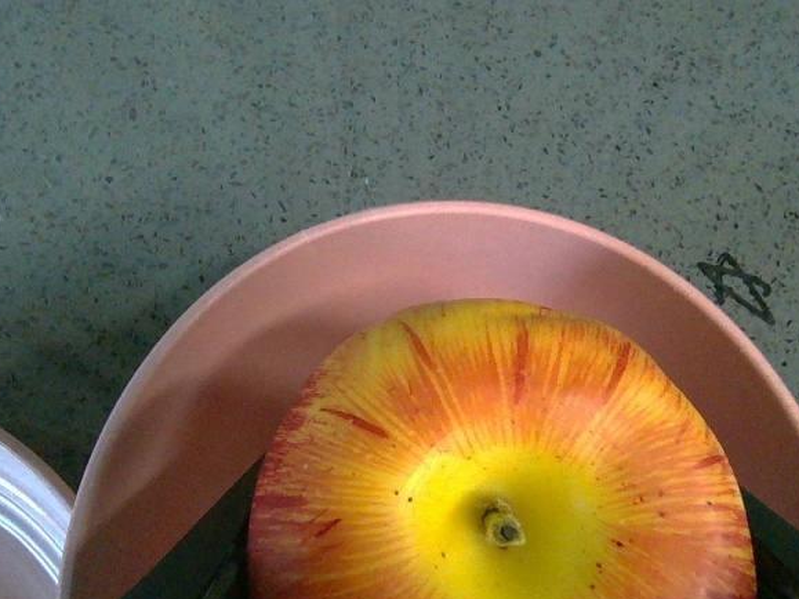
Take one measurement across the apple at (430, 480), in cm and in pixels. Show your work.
True span ≈ 6.1 cm
Opposite edges: (258, 480), (734, 480)
Span in the image = 734 - 258 = 476 px
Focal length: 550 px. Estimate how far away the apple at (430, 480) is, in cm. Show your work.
Distance from the camera = focal length × true span / span in the image = 550 × 6.1 / 476 = 7.0 cm
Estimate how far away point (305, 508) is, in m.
0.065
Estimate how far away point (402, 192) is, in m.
0.185
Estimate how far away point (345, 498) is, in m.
0.065
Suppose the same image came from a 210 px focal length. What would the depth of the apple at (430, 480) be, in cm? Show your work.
Distance from the camera = focal length × true span / span in the image = 210 × 6.1 / 476 = 2.7 cm
